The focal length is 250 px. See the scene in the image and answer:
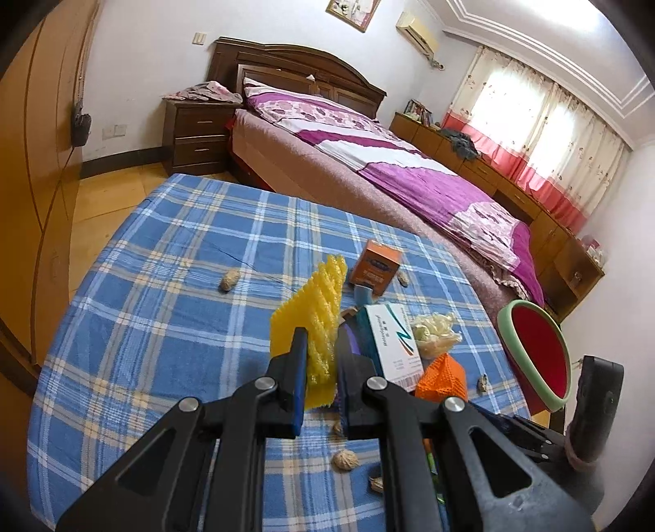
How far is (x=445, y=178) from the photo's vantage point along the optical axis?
1540mm

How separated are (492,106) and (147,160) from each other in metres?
3.844

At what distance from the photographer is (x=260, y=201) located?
37.4 centimetres

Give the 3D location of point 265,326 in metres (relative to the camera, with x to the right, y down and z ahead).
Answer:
(-0.054, 0.051, 0.221)

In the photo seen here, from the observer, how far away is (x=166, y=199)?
0.297 metres

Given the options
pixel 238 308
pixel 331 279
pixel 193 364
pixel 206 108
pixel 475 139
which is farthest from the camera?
pixel 475 139

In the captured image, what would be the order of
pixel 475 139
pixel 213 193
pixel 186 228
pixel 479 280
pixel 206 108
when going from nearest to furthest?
1. pixel 186 228
2. pixel 213 193
3. pixel 479 280
4. pixel 206 108
5. pixel 475 139

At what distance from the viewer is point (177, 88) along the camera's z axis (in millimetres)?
1144

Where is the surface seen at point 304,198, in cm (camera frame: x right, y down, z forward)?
(-9.1, -33.1, 111.7)

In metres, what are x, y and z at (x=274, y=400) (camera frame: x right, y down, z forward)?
(-0.016, 0.041, 0.071)

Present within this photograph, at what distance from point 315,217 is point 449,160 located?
305.5cm

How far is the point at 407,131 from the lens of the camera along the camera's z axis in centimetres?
291.4

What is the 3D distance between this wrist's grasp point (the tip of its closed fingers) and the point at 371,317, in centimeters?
10.2

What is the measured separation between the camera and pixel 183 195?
321 mm

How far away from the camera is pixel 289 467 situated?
13.7cm

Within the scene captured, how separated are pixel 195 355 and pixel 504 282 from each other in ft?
2.817

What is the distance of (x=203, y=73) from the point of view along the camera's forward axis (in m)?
1.191

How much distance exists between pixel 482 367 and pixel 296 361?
0.307 m

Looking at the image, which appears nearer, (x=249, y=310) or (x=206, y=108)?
(x=249, y=310)

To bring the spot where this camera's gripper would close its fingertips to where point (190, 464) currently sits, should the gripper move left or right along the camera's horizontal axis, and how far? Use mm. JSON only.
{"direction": "left", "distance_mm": 34}

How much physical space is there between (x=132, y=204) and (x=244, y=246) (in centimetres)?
127.4

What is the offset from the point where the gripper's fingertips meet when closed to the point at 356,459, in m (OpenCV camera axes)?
(0.024, 0.106, 0.017)

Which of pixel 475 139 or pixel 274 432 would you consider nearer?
pixel 274 432

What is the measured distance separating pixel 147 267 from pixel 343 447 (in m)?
0.247

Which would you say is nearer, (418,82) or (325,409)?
(325,409)

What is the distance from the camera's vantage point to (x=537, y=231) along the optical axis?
2.069 m

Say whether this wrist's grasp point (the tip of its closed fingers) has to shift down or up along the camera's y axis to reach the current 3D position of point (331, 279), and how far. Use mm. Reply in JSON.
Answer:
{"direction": "up", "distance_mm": 30}
